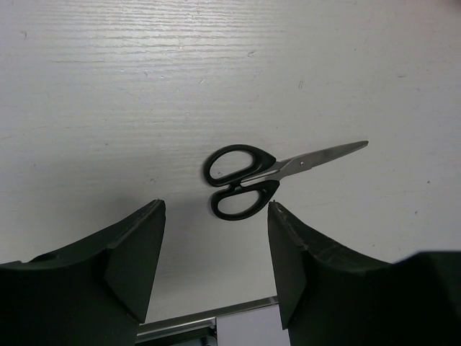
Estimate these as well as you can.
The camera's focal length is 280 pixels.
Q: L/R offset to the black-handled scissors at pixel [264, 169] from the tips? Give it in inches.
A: right: 1.5in
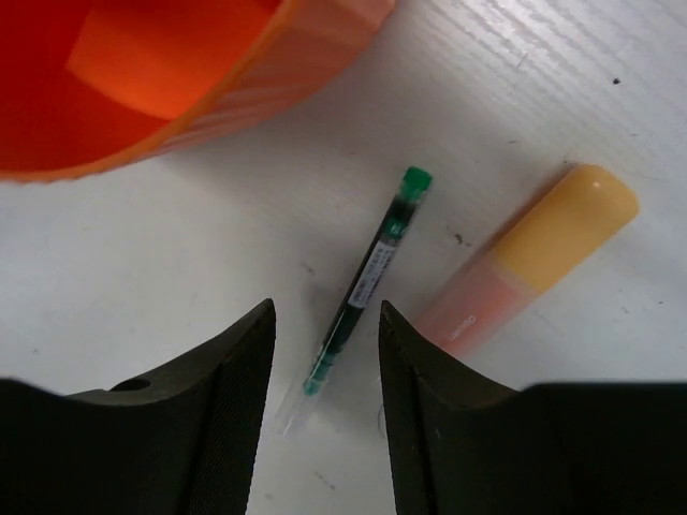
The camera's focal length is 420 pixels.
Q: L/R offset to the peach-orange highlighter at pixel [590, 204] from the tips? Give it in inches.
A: right: 3.2in
